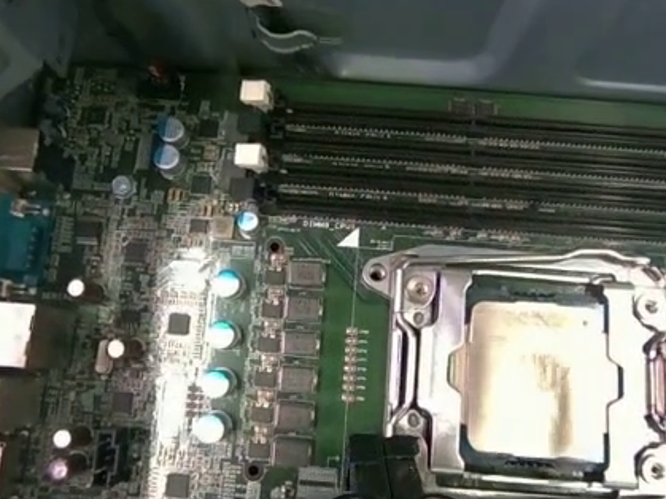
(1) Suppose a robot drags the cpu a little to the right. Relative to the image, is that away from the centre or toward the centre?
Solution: away from the centre
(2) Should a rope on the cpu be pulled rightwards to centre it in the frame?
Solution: no
